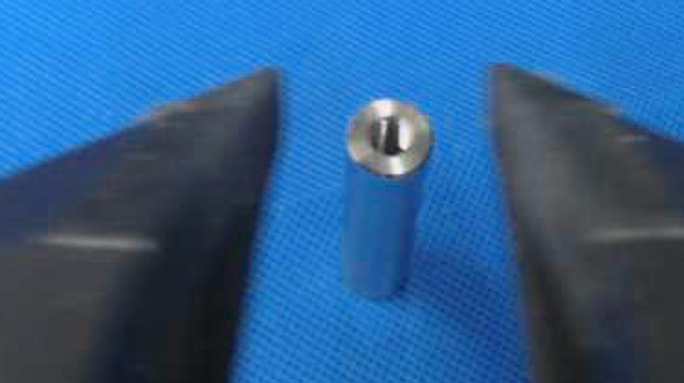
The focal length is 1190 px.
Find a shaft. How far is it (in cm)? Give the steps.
Location: (382, 209)
Edges: (343, 196), (420, 201)
Size in pixels = sqrt((420 - 343)**2 + (201 - 196)**2) = 77 px
Physical size ~ 1.1 cm
Depth = focal length * physical size / size in pixels = 1190 * 1.1 / 77 = 17.0 cm
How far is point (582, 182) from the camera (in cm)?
10.3
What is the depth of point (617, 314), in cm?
9.0
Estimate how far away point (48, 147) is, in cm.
21.1
